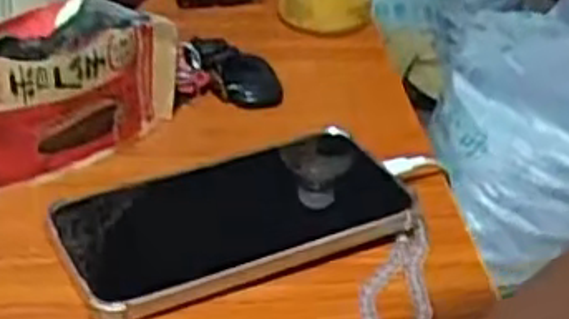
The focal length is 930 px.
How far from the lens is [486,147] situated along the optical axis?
1057 mm

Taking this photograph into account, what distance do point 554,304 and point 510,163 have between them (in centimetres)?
74.7

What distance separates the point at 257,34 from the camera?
0.670m

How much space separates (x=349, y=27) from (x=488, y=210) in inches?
17.97

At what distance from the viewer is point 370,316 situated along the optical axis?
16.00 inches

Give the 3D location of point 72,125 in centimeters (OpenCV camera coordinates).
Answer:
(-10.8, -1.7, 47.1)

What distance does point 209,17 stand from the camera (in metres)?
0.672

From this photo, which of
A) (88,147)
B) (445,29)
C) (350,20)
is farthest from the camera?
(445,29)

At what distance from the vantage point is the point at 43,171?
1.559ft

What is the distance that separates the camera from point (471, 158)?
3.495ft

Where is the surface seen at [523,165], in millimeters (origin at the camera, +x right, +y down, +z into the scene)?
(265, 7, 1032)

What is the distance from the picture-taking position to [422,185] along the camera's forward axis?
50.2 centimetres

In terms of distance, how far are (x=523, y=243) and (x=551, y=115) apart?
147mm

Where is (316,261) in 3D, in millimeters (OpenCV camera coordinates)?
(15, 48, 434)

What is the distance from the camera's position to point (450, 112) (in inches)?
43.14

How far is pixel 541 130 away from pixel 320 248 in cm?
66.0

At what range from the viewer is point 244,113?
1.813 feet

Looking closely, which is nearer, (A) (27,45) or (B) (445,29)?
(A) (27,45)

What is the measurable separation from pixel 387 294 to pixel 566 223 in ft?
2.198

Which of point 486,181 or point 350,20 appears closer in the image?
point 350,20

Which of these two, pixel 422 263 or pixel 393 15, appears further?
pixel 393 15

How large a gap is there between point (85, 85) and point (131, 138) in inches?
2.09

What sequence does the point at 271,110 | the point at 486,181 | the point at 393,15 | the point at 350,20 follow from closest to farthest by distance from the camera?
the point at 271,110 < the point at 350,20 < the point at 486,181 < the point at 393,15
